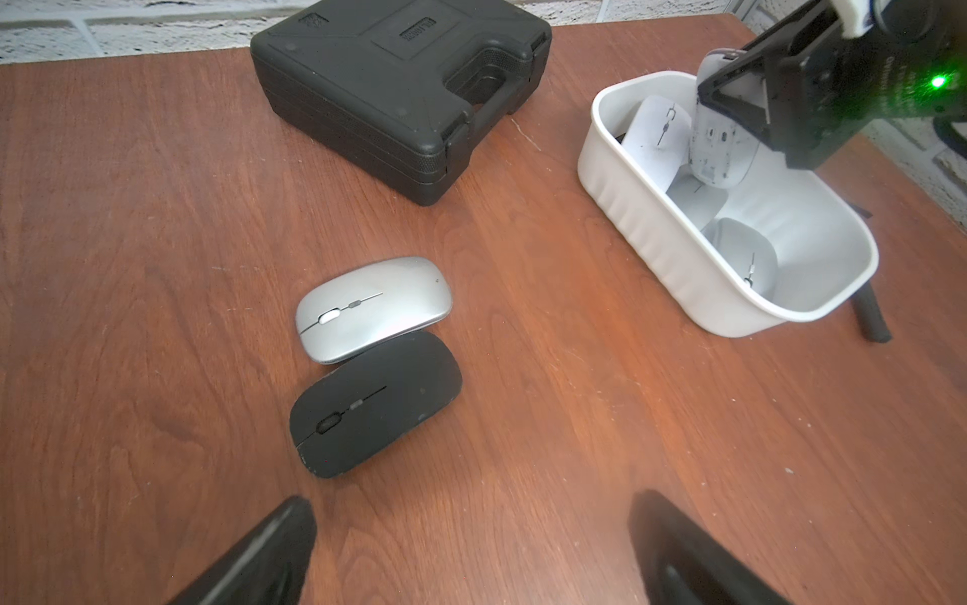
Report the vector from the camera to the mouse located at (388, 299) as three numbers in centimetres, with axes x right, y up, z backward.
(-6.3, 0.7, -24.1)
